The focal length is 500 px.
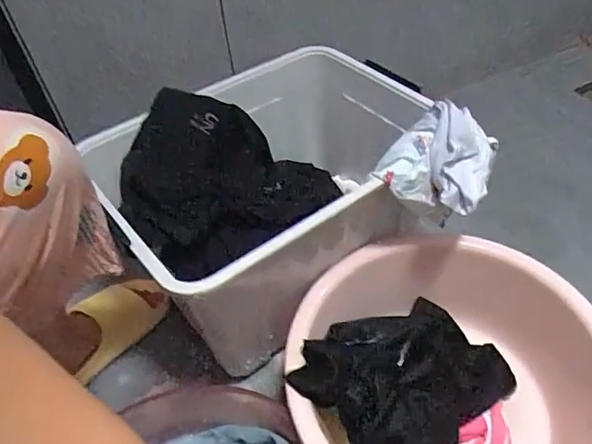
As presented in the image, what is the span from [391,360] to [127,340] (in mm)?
395

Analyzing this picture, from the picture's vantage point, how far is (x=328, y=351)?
0.595 meters

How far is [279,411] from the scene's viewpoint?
0.589m

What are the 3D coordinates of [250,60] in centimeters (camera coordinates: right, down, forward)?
(-9.3, -33.5, 104.5)

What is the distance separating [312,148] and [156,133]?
0.314 m

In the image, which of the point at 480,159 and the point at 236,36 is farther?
the point at 236,36

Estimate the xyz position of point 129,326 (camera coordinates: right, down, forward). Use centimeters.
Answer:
(-24.7, 15.5, 76.4)

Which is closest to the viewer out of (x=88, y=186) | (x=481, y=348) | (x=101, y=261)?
(x=88, y=186)

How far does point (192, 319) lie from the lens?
75.1 centimetres

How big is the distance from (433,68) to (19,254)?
96.6 cm

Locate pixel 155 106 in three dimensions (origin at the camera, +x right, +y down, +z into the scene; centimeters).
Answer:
(-19.7, -16.3, 72.0)

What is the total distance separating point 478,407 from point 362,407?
0.491 feet

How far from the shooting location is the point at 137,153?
0.738 meters

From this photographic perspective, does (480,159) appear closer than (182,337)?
Yes

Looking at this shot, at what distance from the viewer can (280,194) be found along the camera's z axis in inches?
32.47

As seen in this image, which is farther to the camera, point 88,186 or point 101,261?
point 101,261

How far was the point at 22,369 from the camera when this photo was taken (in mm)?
282

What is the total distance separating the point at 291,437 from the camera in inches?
22.55

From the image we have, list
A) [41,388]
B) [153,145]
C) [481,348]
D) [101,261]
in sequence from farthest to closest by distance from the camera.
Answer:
[153,145] → [481,348] → [101,261] → [41,388]

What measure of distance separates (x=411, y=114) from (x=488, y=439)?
1.495ft

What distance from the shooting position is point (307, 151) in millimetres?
946

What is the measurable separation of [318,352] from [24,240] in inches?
13.01

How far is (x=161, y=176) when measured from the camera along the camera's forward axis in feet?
2.468
